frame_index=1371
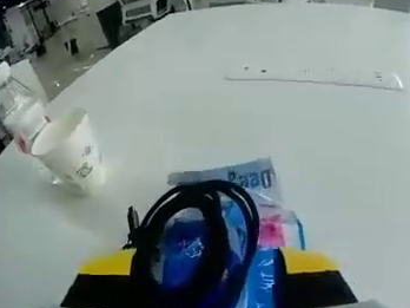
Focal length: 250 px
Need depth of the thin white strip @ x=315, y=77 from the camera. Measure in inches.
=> 13.7 inches
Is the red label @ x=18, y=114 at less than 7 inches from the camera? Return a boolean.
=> false
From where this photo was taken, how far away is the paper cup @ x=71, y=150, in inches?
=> 9.0 inches
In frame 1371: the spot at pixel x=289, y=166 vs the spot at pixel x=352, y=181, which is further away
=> the spot at pixel x=289, y=166
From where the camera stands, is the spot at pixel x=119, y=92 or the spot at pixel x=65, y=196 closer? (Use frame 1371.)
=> the spot at pixel x=65, y=196
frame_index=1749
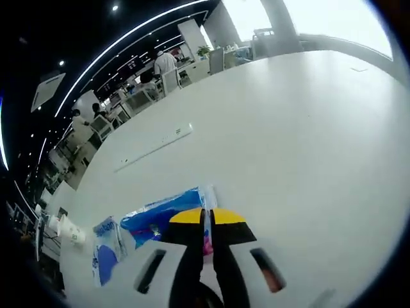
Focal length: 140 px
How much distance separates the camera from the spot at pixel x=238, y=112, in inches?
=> 12.0 inches
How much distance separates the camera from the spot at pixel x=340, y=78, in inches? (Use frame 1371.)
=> 13.1 inches
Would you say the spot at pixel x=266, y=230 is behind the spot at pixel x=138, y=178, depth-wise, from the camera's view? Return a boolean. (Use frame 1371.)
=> false
